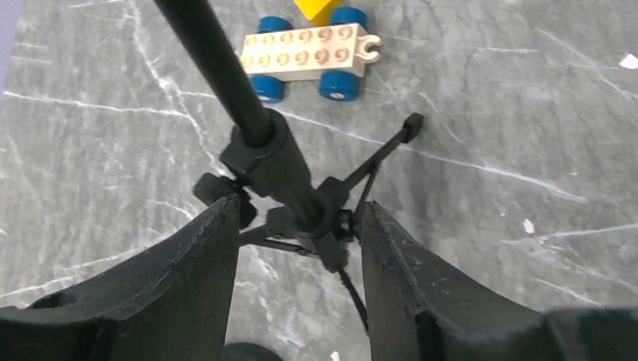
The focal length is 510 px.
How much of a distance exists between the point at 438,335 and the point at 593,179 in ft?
0.821

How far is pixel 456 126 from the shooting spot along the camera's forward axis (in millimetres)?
317

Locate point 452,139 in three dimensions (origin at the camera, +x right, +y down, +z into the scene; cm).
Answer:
(8.4, -2.6, 31.7)

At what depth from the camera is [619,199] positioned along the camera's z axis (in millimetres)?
265

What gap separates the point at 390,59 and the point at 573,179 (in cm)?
14.3

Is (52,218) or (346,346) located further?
(52,218)

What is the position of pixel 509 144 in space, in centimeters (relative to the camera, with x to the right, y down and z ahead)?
(11.3, -2.2, 29.9)

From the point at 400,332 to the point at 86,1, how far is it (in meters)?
0.586

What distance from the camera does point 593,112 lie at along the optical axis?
0.279m

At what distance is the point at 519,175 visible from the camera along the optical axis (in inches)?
11.51

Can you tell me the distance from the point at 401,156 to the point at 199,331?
24.1 centimetres

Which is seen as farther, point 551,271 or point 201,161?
point 201,161

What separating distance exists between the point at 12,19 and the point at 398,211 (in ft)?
1.857

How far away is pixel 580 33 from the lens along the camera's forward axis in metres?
0.291

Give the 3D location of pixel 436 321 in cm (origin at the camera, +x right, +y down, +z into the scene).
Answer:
(1.5, 1.8, 6.7)

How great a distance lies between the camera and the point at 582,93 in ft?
0.932

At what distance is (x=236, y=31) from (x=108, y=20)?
0.183 metres

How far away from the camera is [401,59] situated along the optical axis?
1.133 feet

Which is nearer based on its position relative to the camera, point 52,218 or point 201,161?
point 201,161

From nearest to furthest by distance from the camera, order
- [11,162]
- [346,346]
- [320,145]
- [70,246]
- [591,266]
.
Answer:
[591,266] < [346,346] < [320,145] < [70,246] < [11,162]

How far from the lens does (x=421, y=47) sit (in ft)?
1.115

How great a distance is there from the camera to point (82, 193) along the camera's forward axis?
0.485 meters

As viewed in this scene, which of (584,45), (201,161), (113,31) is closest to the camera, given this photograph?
(584,45)
